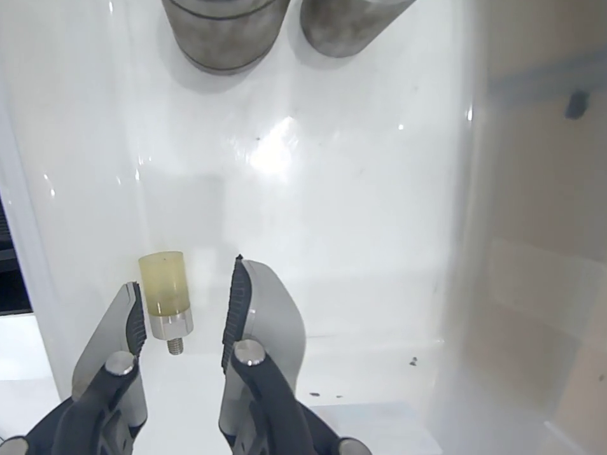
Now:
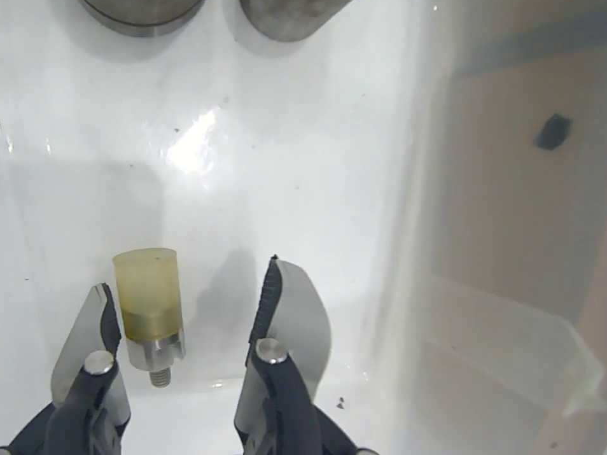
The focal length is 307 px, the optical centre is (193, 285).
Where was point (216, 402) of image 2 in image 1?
hidden
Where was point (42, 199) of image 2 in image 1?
[153, 190]
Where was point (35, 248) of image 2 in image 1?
[144, 224]
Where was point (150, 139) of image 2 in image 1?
[234, 150]
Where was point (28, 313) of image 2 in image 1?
[132, 271]
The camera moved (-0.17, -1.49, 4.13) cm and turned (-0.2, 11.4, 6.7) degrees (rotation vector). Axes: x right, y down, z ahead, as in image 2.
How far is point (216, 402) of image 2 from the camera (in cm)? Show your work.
In image 1: hidden, so can't triangulate
Estimated depth ≈ 16.2 cm
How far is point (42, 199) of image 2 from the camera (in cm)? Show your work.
In image 1: (153, 190)
Lens distortion: small
Corrected for the turn = (153, 190) rotated by (0.2, -11.4, -6.7) degrees = (77, 193)
Disparity in x = 77 − 42 = 35 px
Pixels from centre = 77 − 193 = -116 px
Depth = (focal length × move right − pixels from centre × move ahead) / disparity = (307 × (-0.17) − (-116) × 4.13) / 35 = (-52.19 − (-479.08)) / 35 = 426.89 / 35 = 12.2 cm
